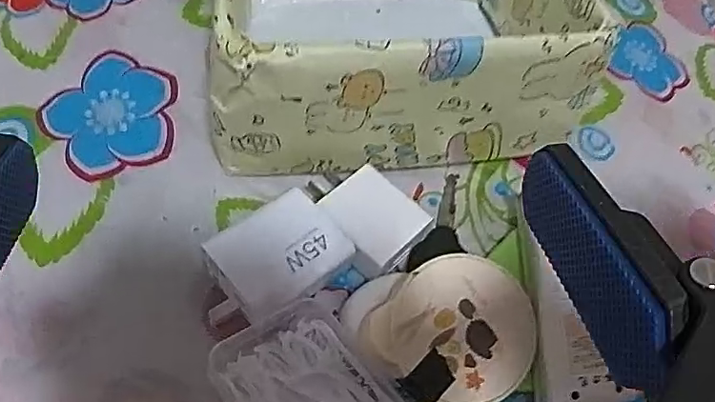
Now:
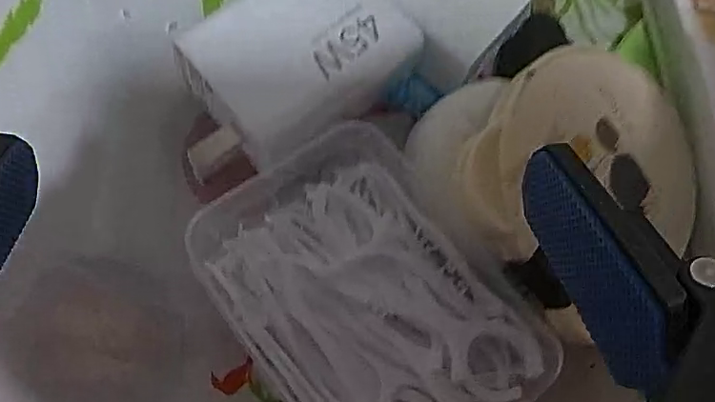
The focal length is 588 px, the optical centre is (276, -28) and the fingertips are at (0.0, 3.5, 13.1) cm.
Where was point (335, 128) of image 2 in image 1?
[297, 300]
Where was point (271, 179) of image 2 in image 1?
[258, 328]
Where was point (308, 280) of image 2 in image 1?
[279, 385]
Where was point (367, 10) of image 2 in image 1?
[320, 232]
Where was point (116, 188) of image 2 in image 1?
[160, 328]
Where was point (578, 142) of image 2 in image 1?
[444, 313]
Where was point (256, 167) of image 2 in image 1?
[249, 321]
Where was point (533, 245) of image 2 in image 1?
[408, 369]
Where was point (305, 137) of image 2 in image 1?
[279, 305]
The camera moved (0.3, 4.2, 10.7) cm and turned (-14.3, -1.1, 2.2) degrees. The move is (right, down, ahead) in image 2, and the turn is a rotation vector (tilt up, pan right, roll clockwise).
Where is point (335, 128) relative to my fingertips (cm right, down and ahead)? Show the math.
Match in image 1: (297, 300)
Lens distortion: too large to triangulate
Estimated depth ≈ 14.2 cm
Right of the camera ≈ 1.5 cm
Down from the camera ≈ 3.9 cm
Offset = (right, down, depth) − fingertips = (1.5, 3.9, 14.2) − (0.0, 3.5, 13.1) = (1.5, 0.4, 1.1) cm
Would the fingertips close on that exact spot? maybe
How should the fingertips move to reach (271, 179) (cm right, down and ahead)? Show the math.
Match in image 1: (258, 328)
Lens distortion: too large to triangulate
Estimated depth ≈ 13.9 cm
Right of the camera ≈ -0.1 cm
Down from the camera ≈ 5.1 cm
Offset = (right, down, depth) − fingertips = (-0.1, 5.1, 13.9) − (0.0, 3.5, 13.1) = (-0.1, 1.6, 0.8) cm
Would the fingertips close on that exact spot? no
